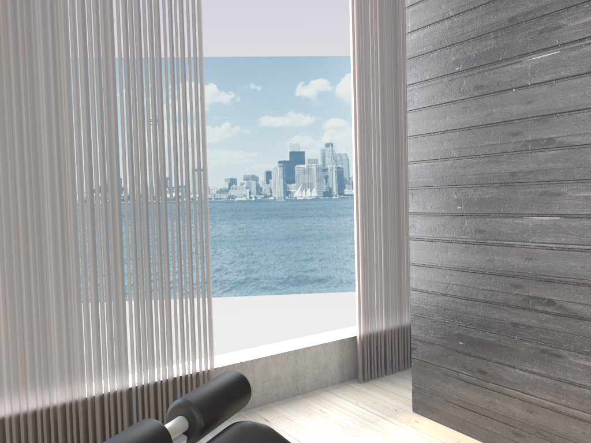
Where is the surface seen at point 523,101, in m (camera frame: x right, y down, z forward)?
(0.90, -0.47, 2.03)

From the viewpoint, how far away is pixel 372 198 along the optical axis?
303 centimetres

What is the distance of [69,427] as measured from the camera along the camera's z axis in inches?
83.2

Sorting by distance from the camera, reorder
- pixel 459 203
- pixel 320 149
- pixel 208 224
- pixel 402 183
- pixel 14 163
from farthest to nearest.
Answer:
pixel 320 149, pixel 402 183, pixel 208 224, pixel 459 203, pixel 14 163

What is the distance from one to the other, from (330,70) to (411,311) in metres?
30.7

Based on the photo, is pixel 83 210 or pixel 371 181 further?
pixel 371 181

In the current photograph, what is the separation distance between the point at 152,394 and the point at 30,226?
91 cm

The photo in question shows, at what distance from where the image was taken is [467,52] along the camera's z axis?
7.32ft

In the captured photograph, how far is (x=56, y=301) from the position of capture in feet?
6.86

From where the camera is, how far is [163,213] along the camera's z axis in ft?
7.61

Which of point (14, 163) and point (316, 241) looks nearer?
point (14, 163)

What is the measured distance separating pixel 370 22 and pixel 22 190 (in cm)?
211

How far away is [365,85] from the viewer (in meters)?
3.00

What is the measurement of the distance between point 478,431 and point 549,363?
50 centimetres

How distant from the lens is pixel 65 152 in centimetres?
212

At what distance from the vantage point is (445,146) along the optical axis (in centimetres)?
235

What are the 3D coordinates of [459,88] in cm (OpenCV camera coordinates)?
(73, -59, 227)

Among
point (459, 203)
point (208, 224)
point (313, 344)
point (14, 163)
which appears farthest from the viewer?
point (313, 344)

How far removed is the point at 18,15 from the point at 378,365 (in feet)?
8.38

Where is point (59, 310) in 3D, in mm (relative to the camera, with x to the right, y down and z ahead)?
(-975, 369, 2116)

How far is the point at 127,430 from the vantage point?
0.80 m

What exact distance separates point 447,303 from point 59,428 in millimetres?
1762
